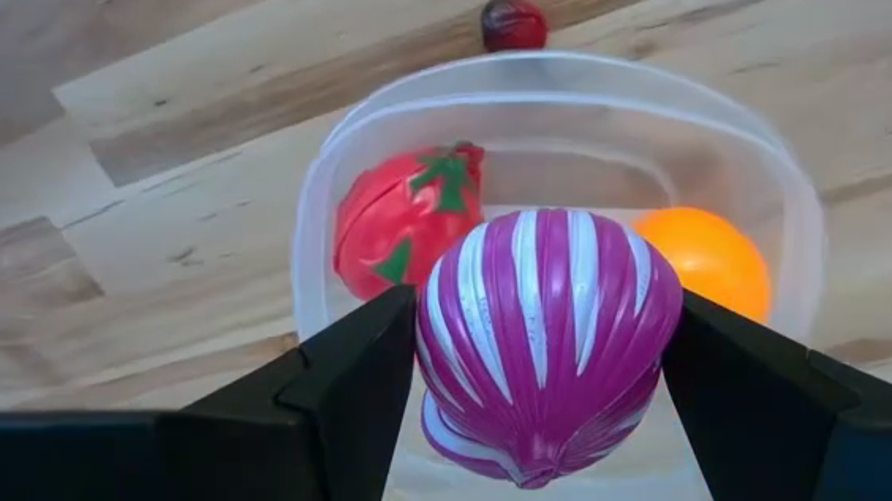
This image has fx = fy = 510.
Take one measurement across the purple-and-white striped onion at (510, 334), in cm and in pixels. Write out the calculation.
Physical size: about 4.4 cm
Edge pixels: (421, 305), (657, 383)
Apparent size = sqrt((657 - 421)^2 + (383 - 305)^2) = 249 px
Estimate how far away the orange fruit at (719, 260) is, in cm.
15.4
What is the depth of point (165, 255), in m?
0.229
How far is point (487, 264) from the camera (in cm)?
8.4
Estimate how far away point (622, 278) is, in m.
0.083
